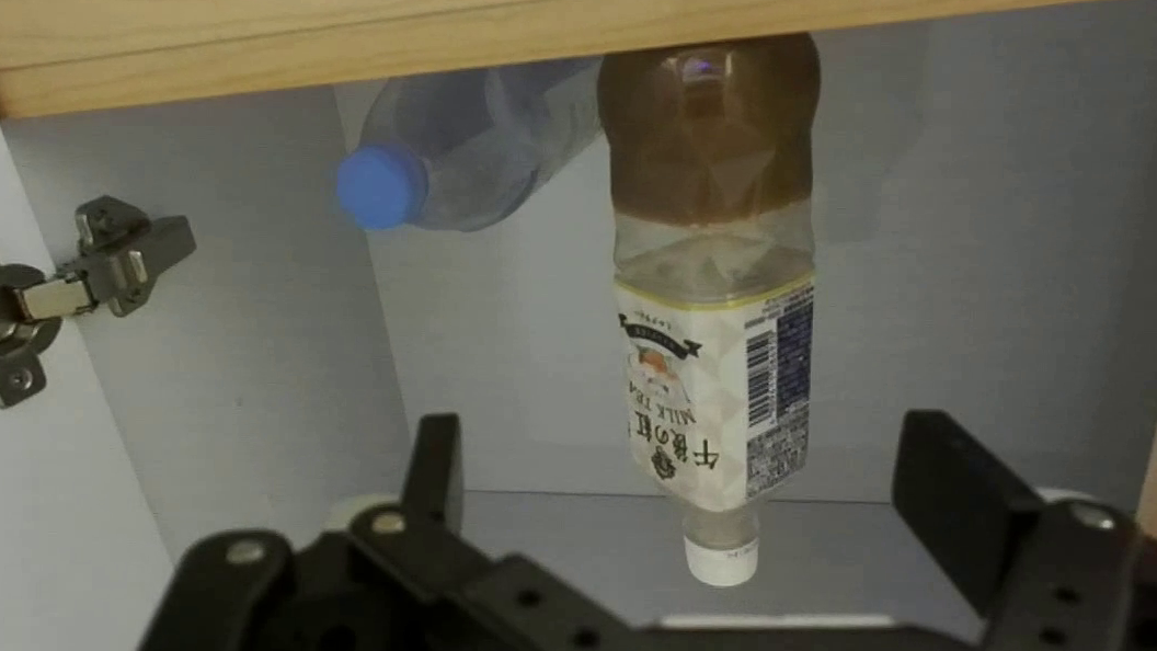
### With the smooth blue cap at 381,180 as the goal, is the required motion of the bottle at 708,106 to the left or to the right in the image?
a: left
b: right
a

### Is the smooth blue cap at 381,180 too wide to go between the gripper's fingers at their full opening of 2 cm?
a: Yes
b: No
a

